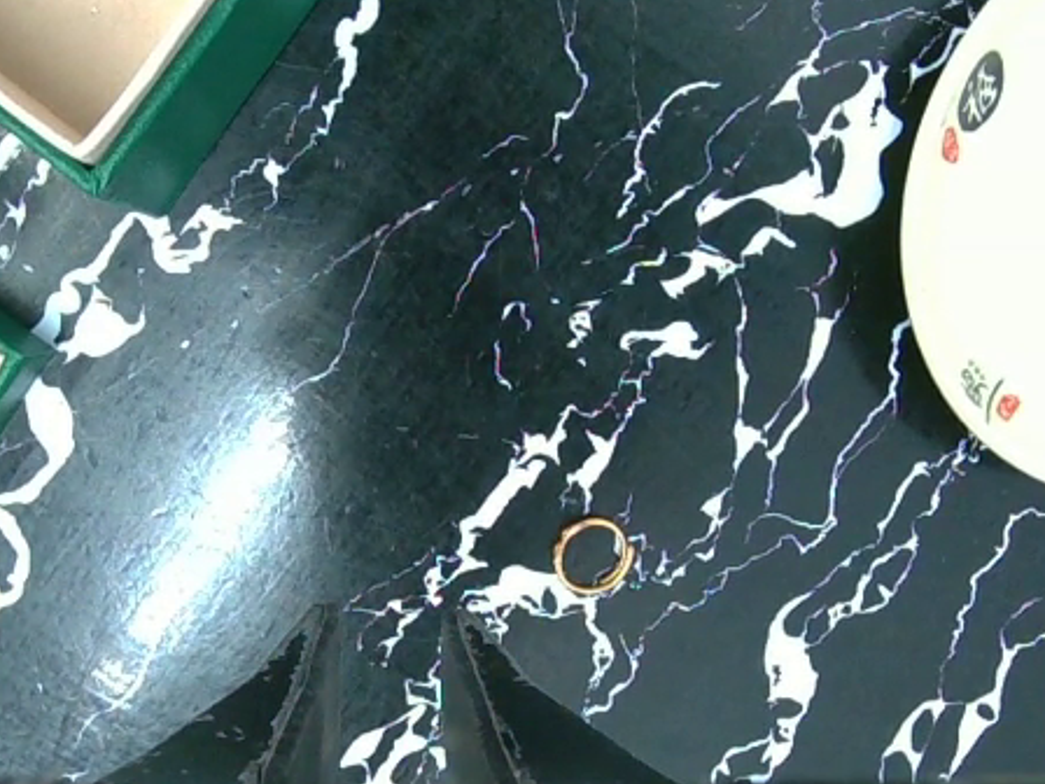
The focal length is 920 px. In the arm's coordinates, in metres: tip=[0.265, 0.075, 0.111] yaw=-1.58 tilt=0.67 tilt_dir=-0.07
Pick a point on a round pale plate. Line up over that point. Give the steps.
Round pale plate: pixel (1020, 206)
Going straight down, the gripper lands at: (375, 502)
Offset right in the image ≈ 0.168 m
Offset up in the image ≈ 0.078 m
Image right, in the arm's axes = (cos(yaw), sin(yaw)) = (cos(-1.58), sin(-1.58)) = (-0.009, -1.000)
Image up, in the arm's axes = (-sin(yaw), cos(yaw)) = (1.000, -0.009)
Move = offset right · image right + offset up · image up = 0.168 · (-0.009, -1.000) + 0.078 · (1.000, -0.009) = (0.076, -0.169) m
Target = tip + move = (0.265, 0.075) + (0.076, -0.169) = (0.341, -0.094) m
Distance to move = √(0.076² + (-0.169)²) = 0.185 m
Already lined up (within 0.02 m)? 0.185 ≥ 0.02, so no
